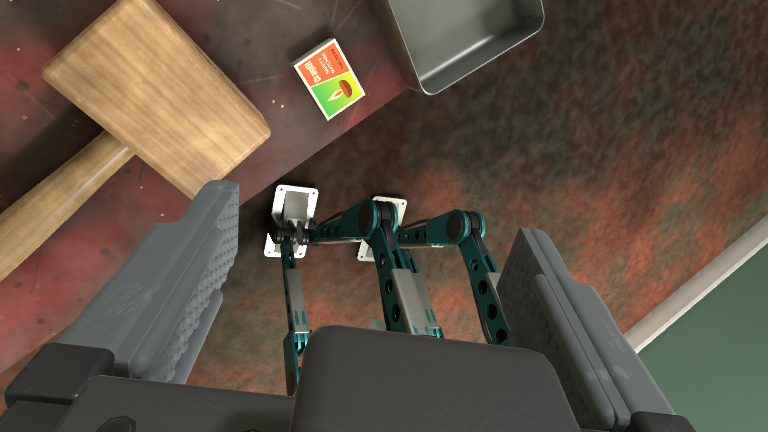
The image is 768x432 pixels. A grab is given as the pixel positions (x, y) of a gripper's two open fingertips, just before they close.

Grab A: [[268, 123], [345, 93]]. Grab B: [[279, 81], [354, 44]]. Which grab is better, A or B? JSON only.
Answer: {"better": "B", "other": "finger_hits_object"}

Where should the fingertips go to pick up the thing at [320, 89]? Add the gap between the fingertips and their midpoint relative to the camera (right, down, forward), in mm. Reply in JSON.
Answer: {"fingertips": [[296, 99], [357, 58]], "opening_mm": 62, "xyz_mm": [-47, -113, 370]}

